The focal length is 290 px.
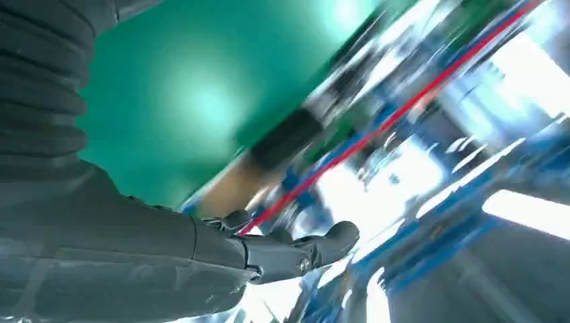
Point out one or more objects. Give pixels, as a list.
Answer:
- green table [181, 101]

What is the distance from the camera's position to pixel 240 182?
3.285 ft

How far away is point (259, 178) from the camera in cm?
99.9
